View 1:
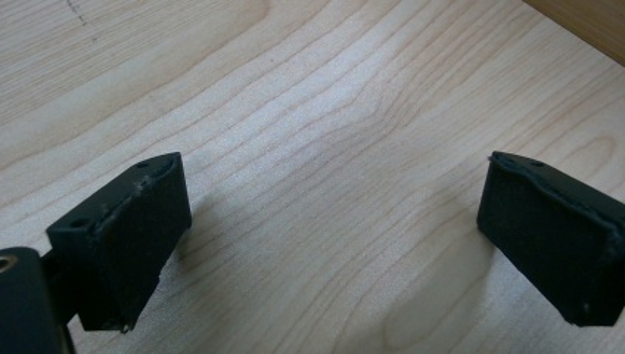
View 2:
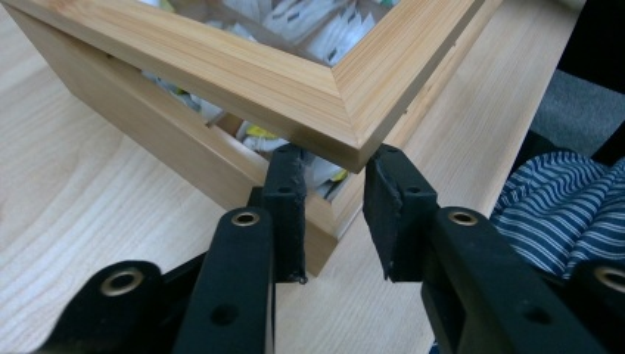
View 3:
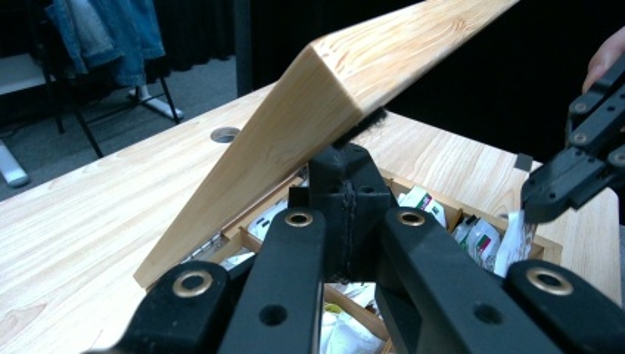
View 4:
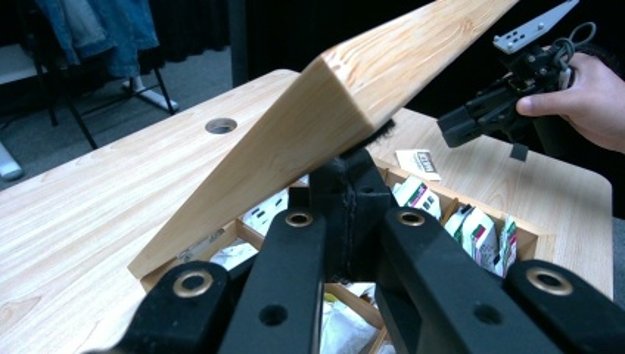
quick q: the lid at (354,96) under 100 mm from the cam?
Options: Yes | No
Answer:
Yes
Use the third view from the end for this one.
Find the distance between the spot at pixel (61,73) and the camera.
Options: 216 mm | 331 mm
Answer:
216 mm
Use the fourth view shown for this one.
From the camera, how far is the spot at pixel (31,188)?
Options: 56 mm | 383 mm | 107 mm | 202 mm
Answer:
383 mm
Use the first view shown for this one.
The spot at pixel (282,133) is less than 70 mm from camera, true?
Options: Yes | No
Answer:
No
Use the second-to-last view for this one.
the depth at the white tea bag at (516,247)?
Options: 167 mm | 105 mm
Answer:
167 mm
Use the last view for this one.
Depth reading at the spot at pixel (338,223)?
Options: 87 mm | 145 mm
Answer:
87 mm
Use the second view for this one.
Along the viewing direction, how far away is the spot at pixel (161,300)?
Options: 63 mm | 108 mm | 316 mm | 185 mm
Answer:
63 mm
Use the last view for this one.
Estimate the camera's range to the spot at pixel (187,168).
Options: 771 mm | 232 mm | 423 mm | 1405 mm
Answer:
423 mm
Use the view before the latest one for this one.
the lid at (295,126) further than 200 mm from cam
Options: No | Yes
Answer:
No
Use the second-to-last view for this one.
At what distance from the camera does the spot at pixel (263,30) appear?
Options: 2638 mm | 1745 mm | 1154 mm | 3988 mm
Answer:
1154 mm
